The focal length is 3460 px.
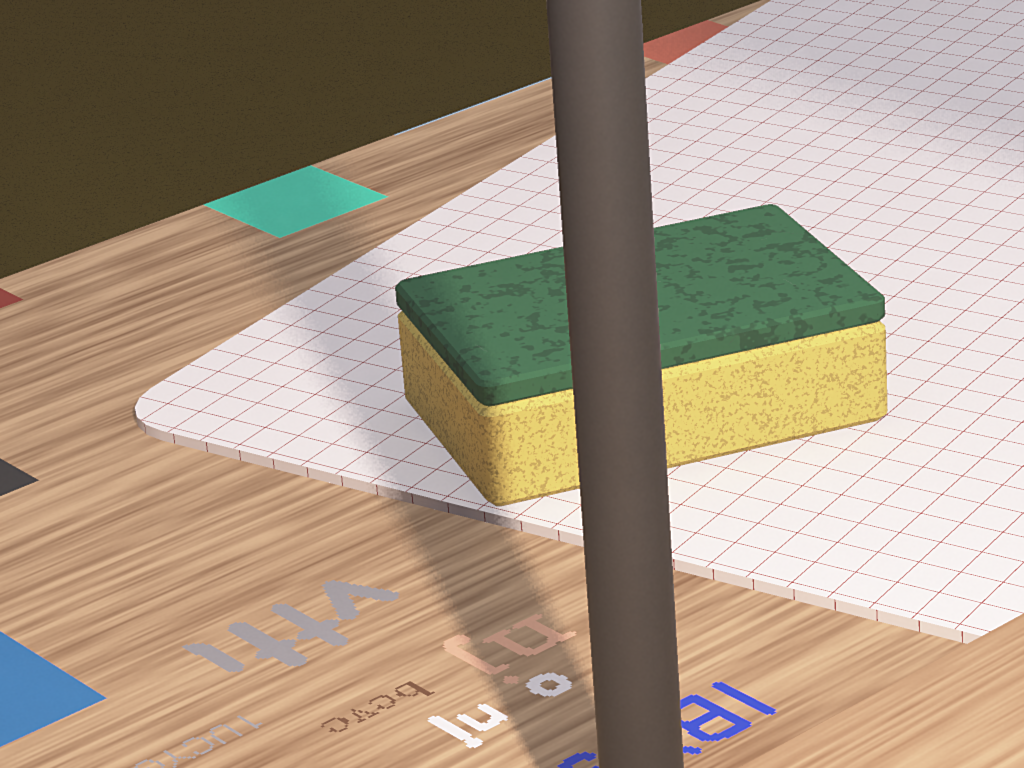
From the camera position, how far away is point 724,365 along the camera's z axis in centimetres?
74.1

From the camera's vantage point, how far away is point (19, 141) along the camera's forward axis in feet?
10.20

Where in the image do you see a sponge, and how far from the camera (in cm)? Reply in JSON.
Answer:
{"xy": [725, 345], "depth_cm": 73.9}

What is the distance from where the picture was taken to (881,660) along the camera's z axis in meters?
0.67

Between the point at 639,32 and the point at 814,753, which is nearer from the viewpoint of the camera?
the point at 639,32

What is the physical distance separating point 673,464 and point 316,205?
191 mm

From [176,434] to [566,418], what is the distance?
10.0cm

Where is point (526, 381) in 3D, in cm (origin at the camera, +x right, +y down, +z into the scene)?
(0.3, -0.1, 72.6)

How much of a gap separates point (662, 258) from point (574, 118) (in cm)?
23.9

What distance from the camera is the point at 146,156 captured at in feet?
10.02

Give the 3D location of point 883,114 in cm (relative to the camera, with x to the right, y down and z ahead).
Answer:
(10.0, -7.2, 92.8)

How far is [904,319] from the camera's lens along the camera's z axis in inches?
31.85

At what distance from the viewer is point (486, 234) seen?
2.862 ft

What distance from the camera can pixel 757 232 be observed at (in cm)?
78.5

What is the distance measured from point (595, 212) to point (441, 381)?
0.694 feet

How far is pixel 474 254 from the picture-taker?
86.1 centimetres

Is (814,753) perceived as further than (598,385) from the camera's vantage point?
Yes

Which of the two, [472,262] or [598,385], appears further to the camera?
[472,262]
